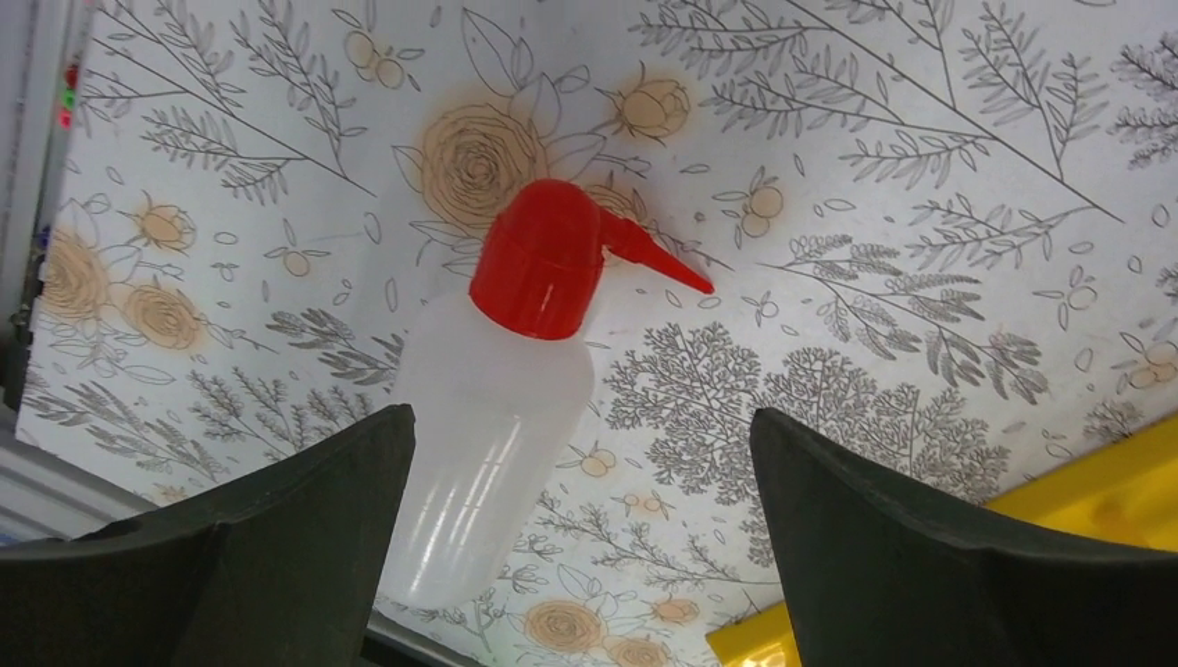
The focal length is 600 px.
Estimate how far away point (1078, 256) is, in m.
0.182
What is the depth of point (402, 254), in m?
0.204
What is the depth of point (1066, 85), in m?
0.160
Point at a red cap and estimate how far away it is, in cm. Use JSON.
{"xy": [538, 274], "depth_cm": 15.4}
